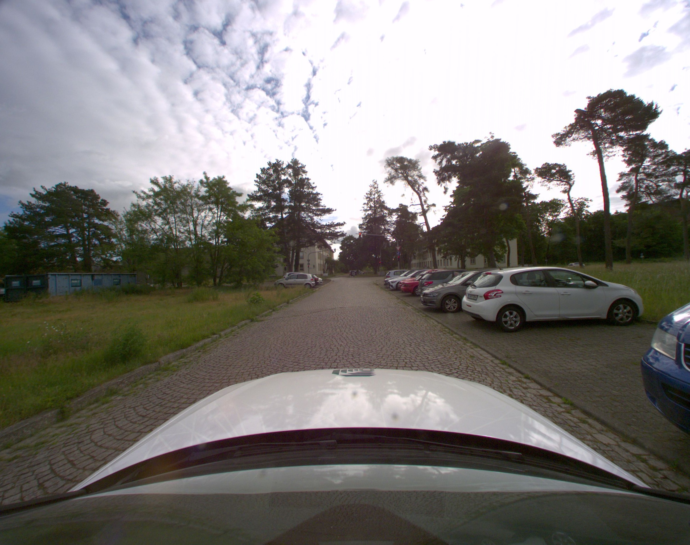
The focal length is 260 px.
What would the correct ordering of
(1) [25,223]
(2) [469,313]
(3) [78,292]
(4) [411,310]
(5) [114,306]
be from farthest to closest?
(1) [25,223], (3) [78,292], (5) [114,306], (4) [411,310], (2) [469,313]

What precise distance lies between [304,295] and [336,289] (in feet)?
16.4

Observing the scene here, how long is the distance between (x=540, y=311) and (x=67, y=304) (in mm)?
21288

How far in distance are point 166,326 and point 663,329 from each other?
9403 mm

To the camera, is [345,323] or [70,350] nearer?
[70,350]

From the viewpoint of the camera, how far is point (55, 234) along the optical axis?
141 ft

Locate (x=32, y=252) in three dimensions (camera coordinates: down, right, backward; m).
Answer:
(-2.70, -47.95, -38.97)

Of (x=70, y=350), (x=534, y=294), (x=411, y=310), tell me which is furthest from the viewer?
(x=411, y=310)

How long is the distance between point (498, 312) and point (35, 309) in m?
19.7

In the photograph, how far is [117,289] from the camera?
18.3 metres

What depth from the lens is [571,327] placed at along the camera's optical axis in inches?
238

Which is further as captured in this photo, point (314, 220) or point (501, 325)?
point (314, 220)

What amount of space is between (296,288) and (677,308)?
20.1 m

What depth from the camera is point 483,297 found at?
6413 millimetres

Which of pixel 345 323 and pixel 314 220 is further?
pixel 314 220

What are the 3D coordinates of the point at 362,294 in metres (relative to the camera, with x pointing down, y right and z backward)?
(1.46, 0.83, -16.29)

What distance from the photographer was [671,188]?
140ft

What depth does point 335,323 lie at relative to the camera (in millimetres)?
7371

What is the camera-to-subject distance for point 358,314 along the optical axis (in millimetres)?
8831

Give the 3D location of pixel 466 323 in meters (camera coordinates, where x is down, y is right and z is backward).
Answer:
(1.44, 3.22, -7.12)

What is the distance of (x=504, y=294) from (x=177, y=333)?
303 inches

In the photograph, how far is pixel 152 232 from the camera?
2234cm

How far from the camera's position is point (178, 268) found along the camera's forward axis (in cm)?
2200
